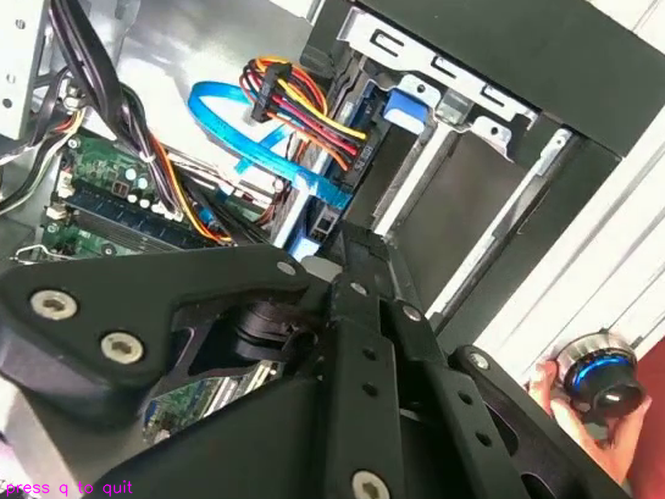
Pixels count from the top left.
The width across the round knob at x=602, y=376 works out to 2.6 inches.
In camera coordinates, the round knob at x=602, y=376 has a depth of 17.2 inches.
